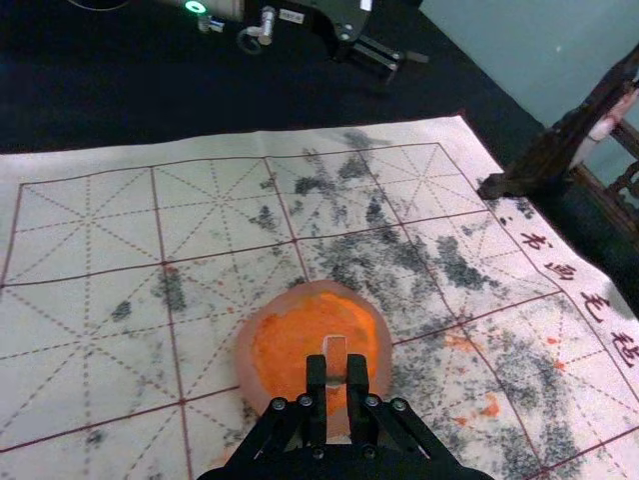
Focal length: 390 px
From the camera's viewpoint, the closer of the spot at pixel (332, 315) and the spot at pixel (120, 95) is the spot at pixel (332, 315).
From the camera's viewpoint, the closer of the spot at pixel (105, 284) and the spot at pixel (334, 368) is the spot at pixel (334, 368).
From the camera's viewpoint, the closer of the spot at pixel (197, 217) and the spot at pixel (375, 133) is the spot at pixel (197, 217).
